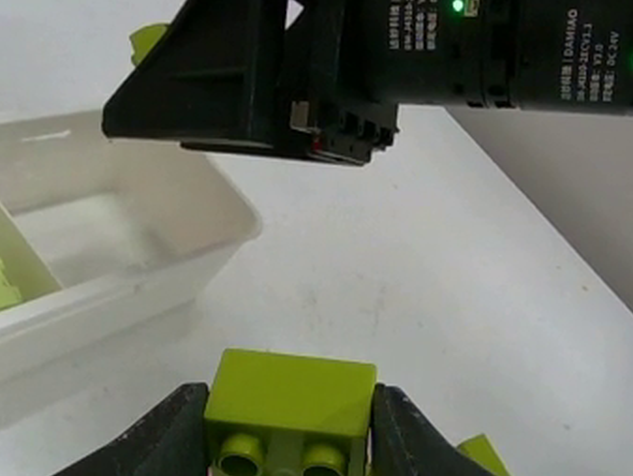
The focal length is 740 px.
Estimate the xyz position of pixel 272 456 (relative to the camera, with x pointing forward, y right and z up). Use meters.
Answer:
(0.135, -0.008, -0.041)

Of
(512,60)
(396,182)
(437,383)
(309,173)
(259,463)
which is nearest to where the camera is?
(259,463)

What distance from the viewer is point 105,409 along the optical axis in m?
0.328

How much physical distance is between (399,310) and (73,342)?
0.234 meters

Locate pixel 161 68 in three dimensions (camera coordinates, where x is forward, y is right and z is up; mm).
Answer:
(279, -57, 62)

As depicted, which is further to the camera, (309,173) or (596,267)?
(596,267)

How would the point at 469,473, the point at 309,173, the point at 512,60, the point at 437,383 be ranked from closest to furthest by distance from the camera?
the point at 469,473
the point at 512,60
the point at 437,383
the point at 309,173

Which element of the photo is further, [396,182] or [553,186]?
[553,186]

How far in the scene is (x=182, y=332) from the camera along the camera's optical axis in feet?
1.250

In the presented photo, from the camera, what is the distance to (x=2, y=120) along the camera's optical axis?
1.073 feet

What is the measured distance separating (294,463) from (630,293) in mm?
658

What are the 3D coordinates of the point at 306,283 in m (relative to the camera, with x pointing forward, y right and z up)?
(0.459, -0.006, -0.029)

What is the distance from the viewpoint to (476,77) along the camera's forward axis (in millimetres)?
249

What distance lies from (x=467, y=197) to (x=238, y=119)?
422 millimetres

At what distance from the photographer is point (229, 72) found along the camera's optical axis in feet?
0.860

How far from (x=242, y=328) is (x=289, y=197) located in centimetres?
13.1

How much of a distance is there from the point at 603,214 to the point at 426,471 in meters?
0.677

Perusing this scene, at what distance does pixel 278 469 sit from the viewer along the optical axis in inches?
5.36

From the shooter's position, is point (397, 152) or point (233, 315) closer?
point (233, 315)

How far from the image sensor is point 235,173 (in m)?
0.494

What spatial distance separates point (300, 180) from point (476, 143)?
0.892 feet

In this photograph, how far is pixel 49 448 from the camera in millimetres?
302

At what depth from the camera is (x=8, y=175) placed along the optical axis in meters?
0.350
